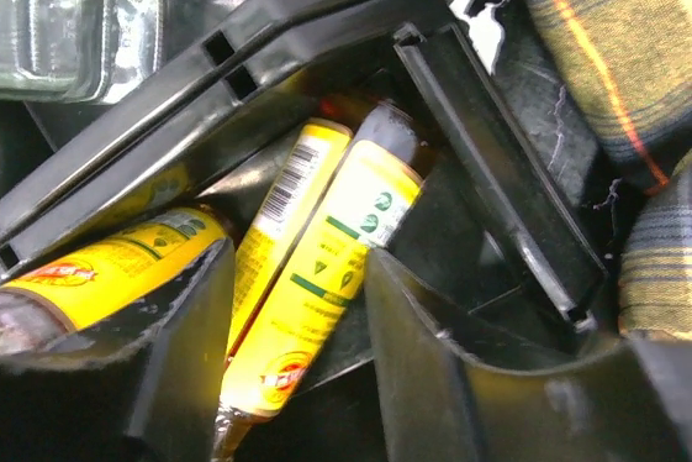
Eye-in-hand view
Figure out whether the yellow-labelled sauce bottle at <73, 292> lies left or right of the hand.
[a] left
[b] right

a

